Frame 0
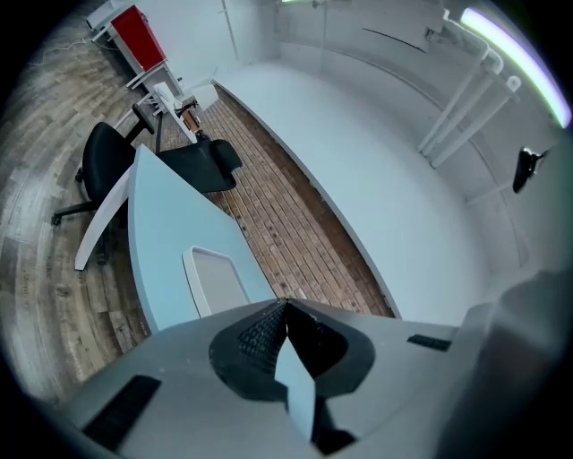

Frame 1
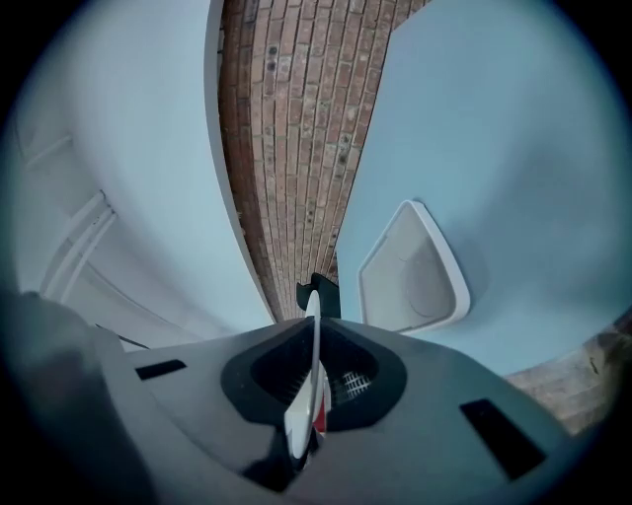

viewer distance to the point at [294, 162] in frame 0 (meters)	1.193
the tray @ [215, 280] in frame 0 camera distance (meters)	0.337
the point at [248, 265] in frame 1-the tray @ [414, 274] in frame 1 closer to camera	tray @ [414, 274] in frame 1
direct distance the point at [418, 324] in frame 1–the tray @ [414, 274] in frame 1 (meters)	0.087
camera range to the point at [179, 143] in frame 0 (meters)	1.243
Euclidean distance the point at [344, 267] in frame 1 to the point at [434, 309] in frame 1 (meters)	0.650
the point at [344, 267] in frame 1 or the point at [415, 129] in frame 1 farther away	point at [344, 267] in frame 1
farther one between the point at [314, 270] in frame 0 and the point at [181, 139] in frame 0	point at [181, 139] in frame 0
